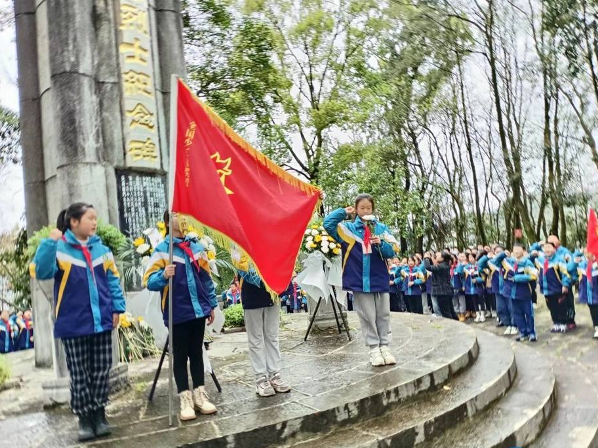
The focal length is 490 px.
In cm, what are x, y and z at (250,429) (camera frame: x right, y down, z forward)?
(-34, 147, 351)

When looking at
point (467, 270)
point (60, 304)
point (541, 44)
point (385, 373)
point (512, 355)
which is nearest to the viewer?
point (60, 304)

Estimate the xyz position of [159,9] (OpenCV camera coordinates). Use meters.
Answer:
(-2.45, -3.76, 8.70)

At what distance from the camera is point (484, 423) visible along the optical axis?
4127 mm

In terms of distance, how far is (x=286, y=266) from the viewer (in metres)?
4.28

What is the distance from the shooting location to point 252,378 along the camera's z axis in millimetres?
5175

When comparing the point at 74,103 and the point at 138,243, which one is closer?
the point at 138,243

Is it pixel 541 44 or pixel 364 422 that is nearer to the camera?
pixel 364 422

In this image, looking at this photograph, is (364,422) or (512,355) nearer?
(364,422)

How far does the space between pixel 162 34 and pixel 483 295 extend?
9.44 metres

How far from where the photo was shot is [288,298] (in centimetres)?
2135

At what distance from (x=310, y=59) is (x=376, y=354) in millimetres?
17985

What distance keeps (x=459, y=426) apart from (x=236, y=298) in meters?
15.9

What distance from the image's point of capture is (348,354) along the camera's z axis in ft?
19.3

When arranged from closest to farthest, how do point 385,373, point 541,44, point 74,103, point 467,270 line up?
point 385,373
point 74,103
point 467,270
point 541,44

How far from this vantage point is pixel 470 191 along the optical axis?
26.3 metres

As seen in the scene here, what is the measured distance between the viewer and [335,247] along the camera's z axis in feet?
23.7

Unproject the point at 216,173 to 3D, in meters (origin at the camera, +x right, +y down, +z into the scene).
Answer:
(-0.67, -0.41, 4.02)

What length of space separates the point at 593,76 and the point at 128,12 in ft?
44.2

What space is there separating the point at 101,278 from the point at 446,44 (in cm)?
1762

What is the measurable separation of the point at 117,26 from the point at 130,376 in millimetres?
5336

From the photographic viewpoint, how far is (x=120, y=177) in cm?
757

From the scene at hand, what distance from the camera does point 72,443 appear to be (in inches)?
143
